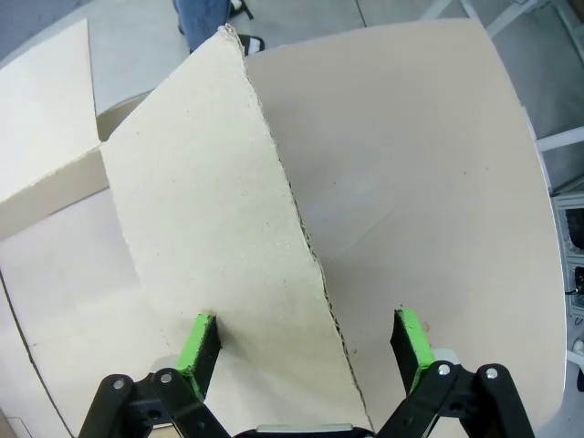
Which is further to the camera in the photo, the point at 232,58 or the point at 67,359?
the point at 67,359

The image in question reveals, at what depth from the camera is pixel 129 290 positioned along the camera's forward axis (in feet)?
0.92

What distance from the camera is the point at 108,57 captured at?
1126 mm

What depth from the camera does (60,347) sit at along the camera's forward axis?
0.900ft

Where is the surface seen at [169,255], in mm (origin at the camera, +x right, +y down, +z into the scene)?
(-59, 14, 150)

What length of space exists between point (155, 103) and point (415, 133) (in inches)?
10.07

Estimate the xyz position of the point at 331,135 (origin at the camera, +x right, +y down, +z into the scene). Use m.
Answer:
(0.036, -0.086, 0.300)

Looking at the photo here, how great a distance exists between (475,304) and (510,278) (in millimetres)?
57

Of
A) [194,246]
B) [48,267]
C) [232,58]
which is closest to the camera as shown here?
[232,58]

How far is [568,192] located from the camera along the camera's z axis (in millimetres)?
1082

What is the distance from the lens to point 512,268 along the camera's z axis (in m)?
0.32

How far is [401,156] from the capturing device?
306mm

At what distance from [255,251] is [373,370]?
243 millimetres

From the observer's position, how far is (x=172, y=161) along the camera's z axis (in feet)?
0.45

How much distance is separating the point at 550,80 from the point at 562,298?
1.69 metres

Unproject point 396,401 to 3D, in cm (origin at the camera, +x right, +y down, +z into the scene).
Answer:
(11.0, 18.6, 30.6)

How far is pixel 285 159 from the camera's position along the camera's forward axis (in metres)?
0.30

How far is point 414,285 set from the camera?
0.31m

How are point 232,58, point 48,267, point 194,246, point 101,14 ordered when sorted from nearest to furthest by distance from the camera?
point 232,58 < point 194,246 < point 48,267 < point 101,14

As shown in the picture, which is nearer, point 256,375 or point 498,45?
point 256,375

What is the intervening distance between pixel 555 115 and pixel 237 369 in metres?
1.94

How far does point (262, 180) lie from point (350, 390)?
3.48 inches

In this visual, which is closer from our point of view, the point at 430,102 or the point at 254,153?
the point at 254,153
